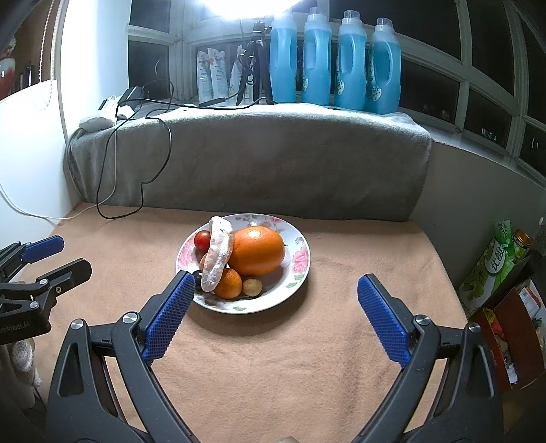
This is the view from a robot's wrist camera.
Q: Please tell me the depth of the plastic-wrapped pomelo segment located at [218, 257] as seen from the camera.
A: 22.0cm
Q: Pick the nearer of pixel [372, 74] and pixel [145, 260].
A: pixel [145, 260]
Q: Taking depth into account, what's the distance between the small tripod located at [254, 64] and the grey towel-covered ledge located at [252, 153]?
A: 21.3cm
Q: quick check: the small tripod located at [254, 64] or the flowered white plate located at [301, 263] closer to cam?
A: the flowered white plate
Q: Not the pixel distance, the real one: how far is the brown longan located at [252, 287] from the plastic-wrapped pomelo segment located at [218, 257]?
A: 5.3cm
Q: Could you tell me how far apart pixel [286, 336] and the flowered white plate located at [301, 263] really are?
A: 9.3cm
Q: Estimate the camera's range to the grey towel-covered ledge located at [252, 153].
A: 32.4cm
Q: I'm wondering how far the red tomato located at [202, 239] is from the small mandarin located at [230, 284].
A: 8.4cm
